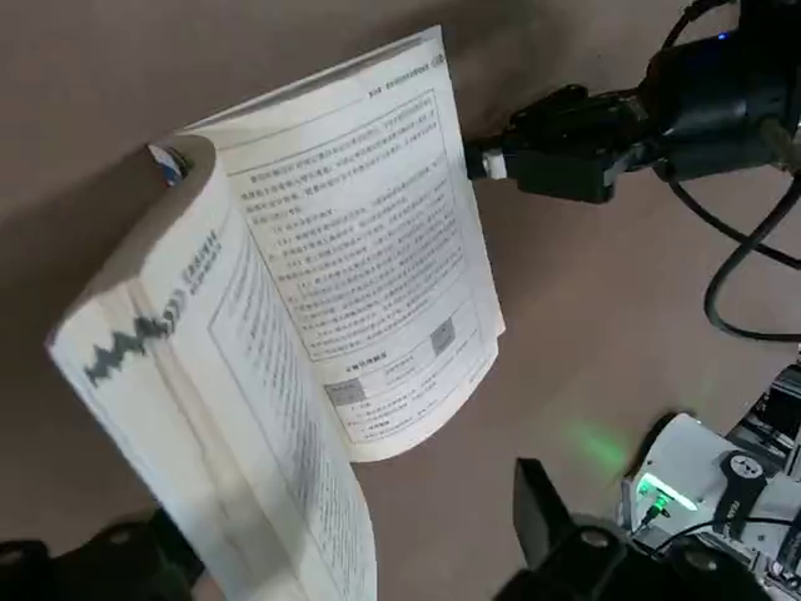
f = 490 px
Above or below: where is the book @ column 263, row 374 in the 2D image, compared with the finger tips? The book @ column 263, row 374 appears above the finger tips in the 2D image.
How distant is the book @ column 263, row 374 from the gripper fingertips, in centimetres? 5 centimetres, roughly.
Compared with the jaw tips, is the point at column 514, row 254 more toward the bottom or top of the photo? The point at column 514, row 254 is closer to the top edge than the jaw tips.
